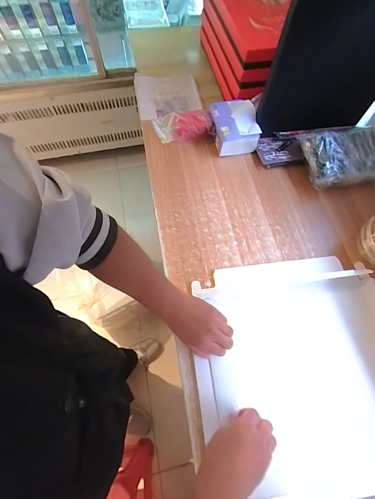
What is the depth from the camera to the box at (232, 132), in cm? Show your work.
Edges: (231, 100), (241, 154)
Physical size across the line of sight ≈ 14.1 cm
Apparent size = √((241 − 231)² + (154 − 100)²) = 55 px
Focal length ≈ 250 px
Depth = focal length × physical size / apparent size = 250 × 14.1 / 55 = 64.1 cm
